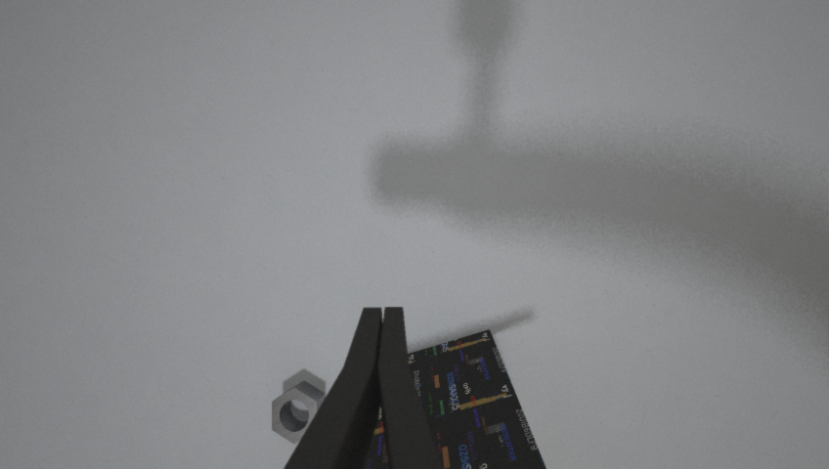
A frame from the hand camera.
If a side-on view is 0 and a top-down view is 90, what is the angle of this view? 82 deg.
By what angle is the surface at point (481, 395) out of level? 66 deg.
